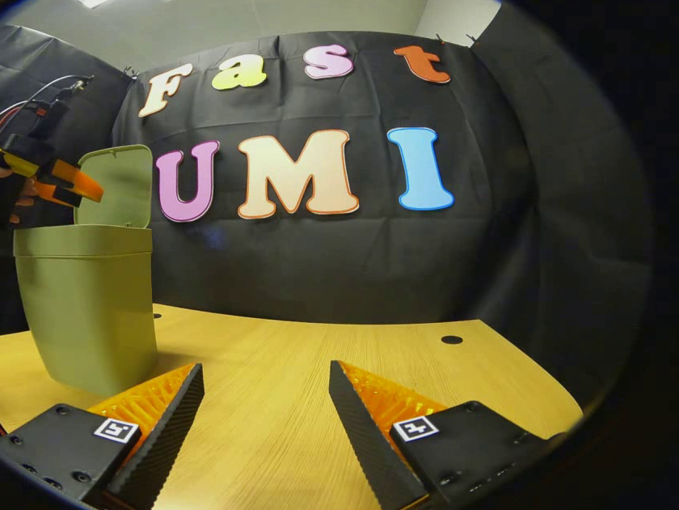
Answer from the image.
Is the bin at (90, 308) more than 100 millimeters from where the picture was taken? yes
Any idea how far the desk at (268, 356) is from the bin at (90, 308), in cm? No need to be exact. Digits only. 38
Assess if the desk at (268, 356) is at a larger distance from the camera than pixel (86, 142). no
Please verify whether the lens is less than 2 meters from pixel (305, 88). yes
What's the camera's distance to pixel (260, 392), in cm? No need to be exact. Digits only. 36
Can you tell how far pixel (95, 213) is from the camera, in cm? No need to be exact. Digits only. 34
